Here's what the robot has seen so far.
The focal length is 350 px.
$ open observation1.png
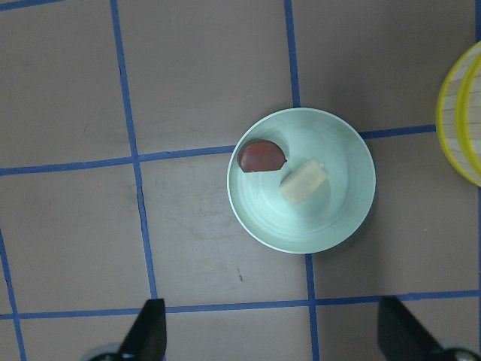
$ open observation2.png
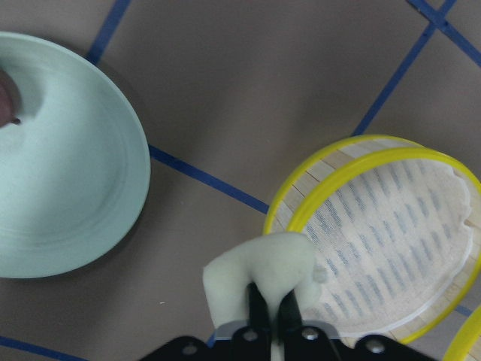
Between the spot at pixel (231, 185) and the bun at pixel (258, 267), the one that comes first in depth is the bun at pixel (258, 267).
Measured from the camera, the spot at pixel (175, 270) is 35 cm away.
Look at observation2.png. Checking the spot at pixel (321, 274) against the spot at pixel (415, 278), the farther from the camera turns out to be the spot at pixel (415, 278).
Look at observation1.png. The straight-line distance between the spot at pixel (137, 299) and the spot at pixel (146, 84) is 33 cm.
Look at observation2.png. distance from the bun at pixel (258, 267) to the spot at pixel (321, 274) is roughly 4 cm
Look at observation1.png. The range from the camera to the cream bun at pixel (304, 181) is 48 cm.
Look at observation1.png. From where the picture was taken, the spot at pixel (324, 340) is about 52 cm away.
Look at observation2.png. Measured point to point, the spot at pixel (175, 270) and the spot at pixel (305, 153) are 17 cm apart.
